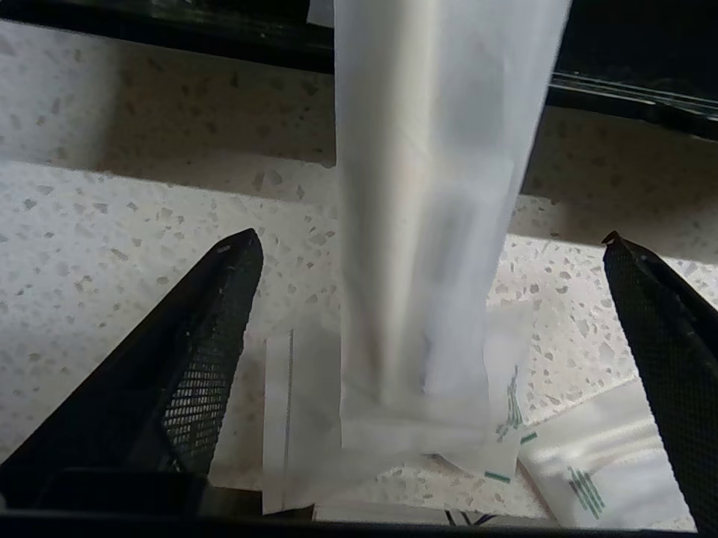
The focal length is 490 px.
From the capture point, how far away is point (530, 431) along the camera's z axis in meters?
0.176

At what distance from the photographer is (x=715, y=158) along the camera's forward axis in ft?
0.452

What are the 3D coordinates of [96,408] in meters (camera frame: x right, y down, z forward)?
(-0.037, 0.020, 0.071)

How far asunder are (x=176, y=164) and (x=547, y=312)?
0.411ft

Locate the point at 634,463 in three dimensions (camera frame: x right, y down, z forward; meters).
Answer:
(0.102, 0.072, 0.173)

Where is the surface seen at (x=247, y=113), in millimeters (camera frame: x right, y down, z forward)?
(-31, -44, 142)

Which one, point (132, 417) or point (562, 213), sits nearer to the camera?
point (132, 417)

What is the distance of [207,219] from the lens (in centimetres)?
15.4

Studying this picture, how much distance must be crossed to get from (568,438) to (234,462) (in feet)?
0.417

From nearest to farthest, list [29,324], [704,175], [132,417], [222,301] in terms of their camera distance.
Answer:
1. [132,417]
2. [222,301]
3. [704,175]
4. [29,324]

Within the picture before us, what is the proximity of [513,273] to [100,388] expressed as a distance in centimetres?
12.0

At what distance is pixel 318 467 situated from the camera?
6.08 inches

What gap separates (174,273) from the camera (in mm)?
162

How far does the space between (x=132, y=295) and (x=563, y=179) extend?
0.467ft

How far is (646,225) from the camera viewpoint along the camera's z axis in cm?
14.6

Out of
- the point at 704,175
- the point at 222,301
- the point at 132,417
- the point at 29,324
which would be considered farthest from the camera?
the point at 29,324

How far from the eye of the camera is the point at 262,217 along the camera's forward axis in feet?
0.501

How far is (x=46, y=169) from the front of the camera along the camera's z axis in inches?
5.96

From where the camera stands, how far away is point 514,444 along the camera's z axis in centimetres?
15.7

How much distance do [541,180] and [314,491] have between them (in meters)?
0.122

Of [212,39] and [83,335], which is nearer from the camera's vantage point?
[212,39]

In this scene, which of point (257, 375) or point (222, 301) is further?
point (257, 375)
